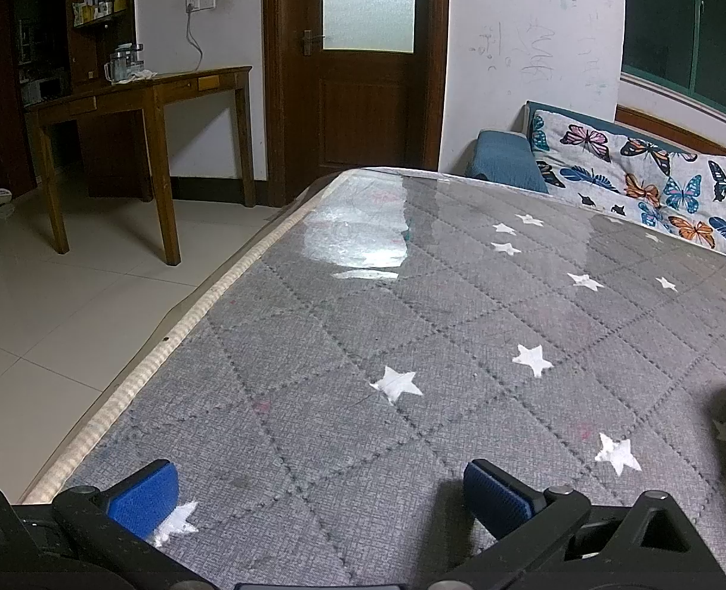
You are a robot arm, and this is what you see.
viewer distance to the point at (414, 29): 1.9 meters
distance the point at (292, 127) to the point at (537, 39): 1.3 meters
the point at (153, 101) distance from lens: 1.3 meters
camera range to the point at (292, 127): 2.2 meters
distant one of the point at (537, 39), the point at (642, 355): the point at (537, 39)
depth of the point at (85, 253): 1.9 meters
